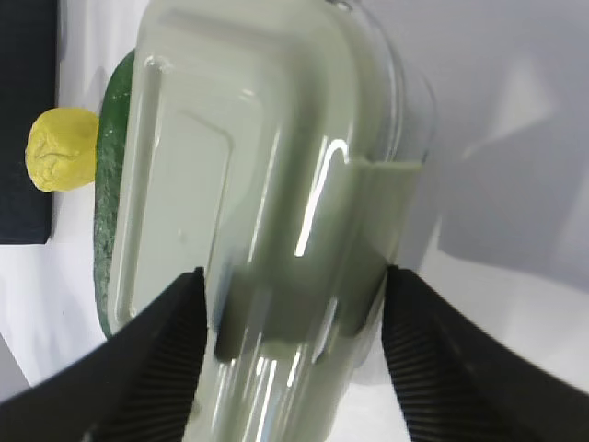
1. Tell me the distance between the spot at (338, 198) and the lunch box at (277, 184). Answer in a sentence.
The lunch box at (277, 184) lies at a distance from the spot at (338, 198) of about 1.4 centimeters.
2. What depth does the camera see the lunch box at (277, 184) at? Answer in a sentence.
Seen from the camera, the lunch box at (277, 184) lies at a depth of 10.1 centimeters.
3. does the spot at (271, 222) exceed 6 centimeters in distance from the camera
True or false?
true
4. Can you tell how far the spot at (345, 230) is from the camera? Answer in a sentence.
Seen from the camera, the spot at (345, 230) lies at a depth of 10.1 centimeters.
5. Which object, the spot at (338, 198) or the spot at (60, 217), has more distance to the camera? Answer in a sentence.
Ranking the spot at (338, 198) and the spot at (60, 217) by depth, the farther comes out as the spot at (60, 217).
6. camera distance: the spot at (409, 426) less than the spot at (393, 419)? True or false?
true
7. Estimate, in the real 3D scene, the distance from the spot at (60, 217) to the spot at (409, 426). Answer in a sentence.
The distance separating the spot at (60, 217) and the spot at (409, 426) is roughly 36.2 centimeters.
